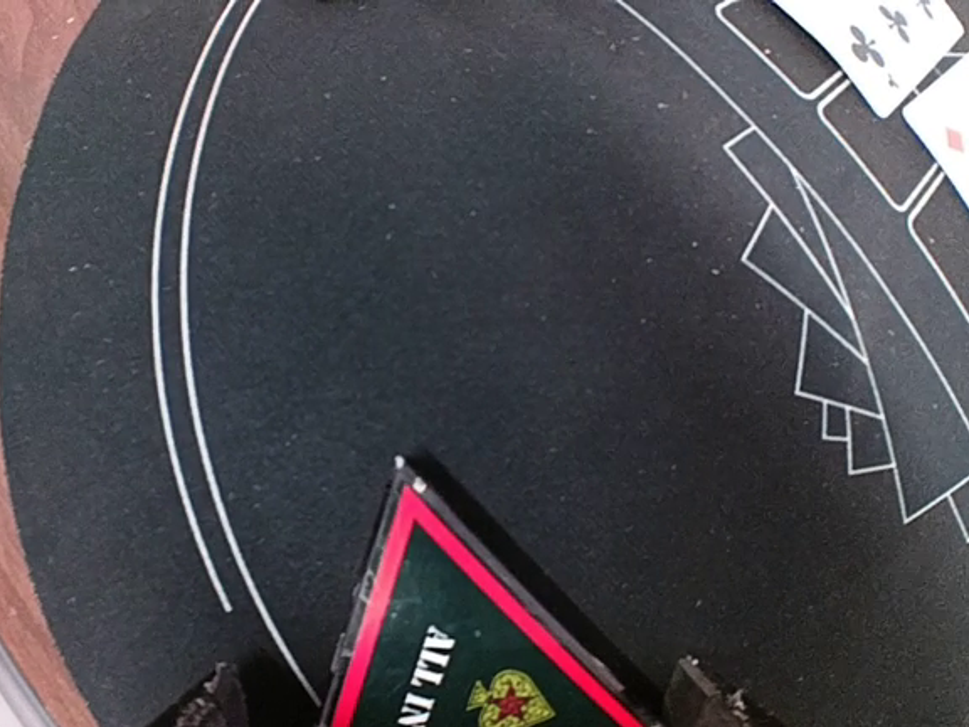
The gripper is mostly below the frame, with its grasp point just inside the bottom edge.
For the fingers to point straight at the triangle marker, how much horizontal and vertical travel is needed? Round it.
Right 0 centimetres; up 1 centimetre.
